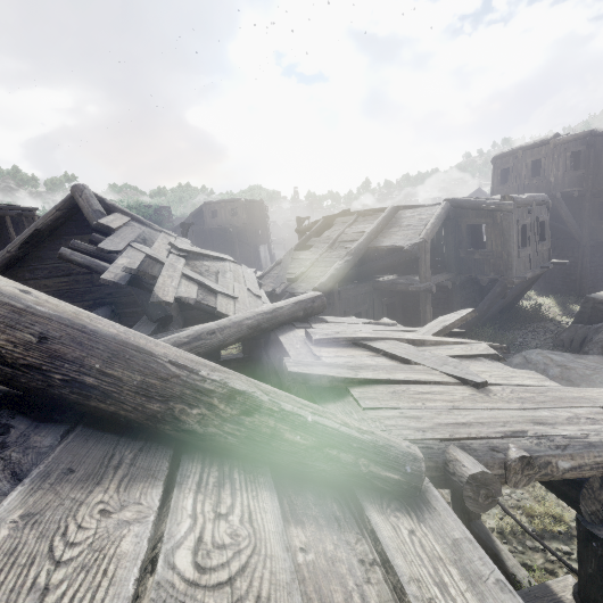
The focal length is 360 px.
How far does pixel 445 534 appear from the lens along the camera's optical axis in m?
1.81

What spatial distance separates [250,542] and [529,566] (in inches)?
238

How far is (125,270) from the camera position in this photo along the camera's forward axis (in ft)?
19.9

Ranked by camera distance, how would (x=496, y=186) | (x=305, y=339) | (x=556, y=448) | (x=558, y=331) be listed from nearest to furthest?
(x=556, y=448) → (x=305, y=339) → (x=558, y=331) → (x=496, y=186)

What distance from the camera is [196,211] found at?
150 ft

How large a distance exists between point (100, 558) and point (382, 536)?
1.17m

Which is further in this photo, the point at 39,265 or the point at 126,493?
the point at 39,265

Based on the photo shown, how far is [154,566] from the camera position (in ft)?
3.41

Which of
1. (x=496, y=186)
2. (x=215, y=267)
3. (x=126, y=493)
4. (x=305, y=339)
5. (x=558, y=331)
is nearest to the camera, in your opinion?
(x=126, y=493)

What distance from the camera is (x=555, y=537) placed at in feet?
18.2

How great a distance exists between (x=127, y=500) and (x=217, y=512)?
1.03 feet

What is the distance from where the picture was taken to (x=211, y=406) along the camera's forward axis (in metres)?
1.73

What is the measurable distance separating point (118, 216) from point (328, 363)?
25.8ft

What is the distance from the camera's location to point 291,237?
6929 cm

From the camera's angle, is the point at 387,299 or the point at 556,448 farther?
the point at 387,299

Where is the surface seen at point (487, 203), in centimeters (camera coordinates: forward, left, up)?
(1354, -700, 369)

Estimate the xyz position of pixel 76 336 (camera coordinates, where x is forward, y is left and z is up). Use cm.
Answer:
(160, 97, -15)

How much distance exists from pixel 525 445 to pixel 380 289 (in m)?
12.4

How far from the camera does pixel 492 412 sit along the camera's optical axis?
10.8 feet

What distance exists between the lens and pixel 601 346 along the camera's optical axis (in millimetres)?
10994

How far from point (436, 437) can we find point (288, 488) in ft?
4.75

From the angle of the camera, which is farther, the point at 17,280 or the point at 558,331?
the point at 558,331

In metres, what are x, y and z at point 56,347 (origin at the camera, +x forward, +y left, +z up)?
(1.54, 1.02, -0.19)
